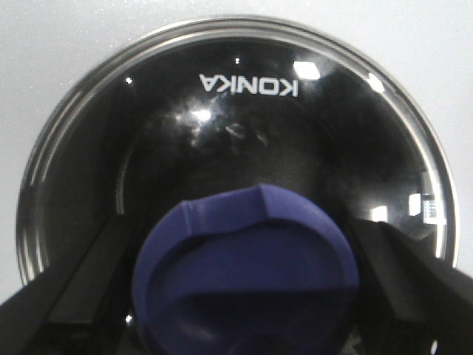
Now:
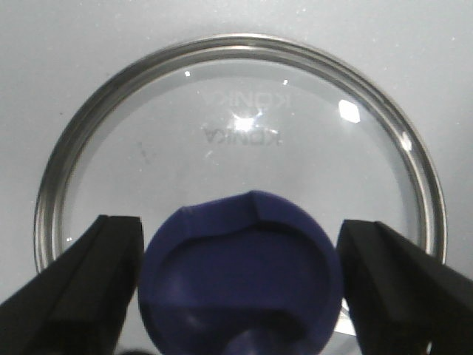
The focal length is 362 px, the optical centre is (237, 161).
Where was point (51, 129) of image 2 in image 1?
out of view
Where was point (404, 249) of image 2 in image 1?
on the gripper
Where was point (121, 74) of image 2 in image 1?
out of view
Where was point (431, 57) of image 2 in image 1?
[4, 69]
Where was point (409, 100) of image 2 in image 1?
[0, 102]
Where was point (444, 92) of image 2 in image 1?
[22, 90]
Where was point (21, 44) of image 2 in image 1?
out of view
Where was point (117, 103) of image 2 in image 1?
out of view
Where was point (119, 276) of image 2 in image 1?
on the gripper
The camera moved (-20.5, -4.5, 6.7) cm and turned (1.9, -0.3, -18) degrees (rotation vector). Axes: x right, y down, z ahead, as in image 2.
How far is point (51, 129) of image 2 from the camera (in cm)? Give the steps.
Match in image 1: out of view, so can't triangulate
Depth by eye ≈ 16.6 cm
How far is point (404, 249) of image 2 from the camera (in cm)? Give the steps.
Match in image 1: it moves with the camera, so can't triangulate
Depth by eye ≈ 8.8 cm
